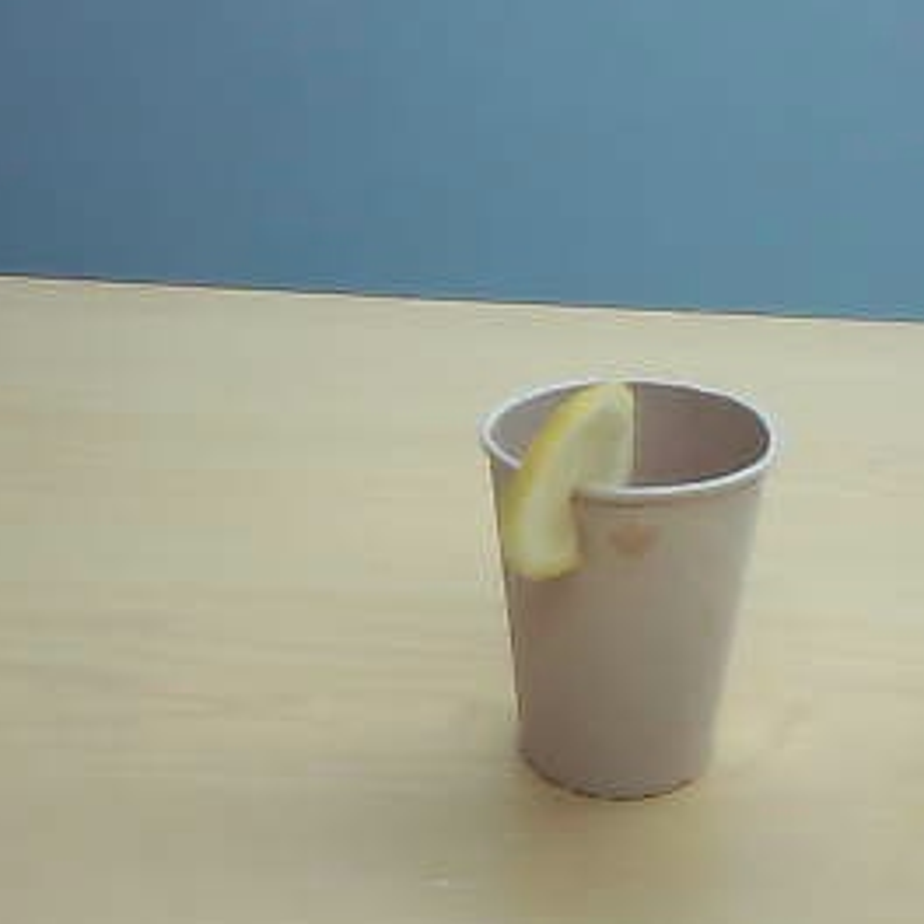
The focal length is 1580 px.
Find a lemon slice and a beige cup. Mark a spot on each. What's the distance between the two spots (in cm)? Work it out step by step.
Lemon slice: at (582, 446), depth ~ 35.9 cm
Beige cup: at (614, 638), depth ~ 38.7 cm
Gap across the image ~ 4.6 cm
Depth gap = 38.7 - 35.9 = 2.8 cm
Distance = sqrt(gap across the image**2 + depth gap**2) = sqrt(4.6**2 + 2.8**2) = 5.4 cm
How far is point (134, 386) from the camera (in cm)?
67.1
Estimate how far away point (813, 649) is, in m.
0.49
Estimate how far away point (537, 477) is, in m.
0.35
